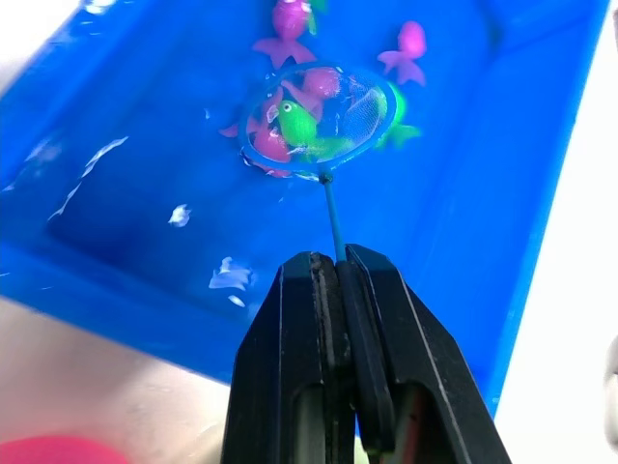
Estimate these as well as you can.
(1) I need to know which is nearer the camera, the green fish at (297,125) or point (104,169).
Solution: Point (104,169).
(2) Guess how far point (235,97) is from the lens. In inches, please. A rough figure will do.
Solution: 7 inches.
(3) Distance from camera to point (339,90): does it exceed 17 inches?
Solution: No.
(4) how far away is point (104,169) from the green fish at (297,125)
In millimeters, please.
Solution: 83 millimeters.
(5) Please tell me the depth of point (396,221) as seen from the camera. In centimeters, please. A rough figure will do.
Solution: 21 centimeters.
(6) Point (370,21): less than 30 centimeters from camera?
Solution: Yes.
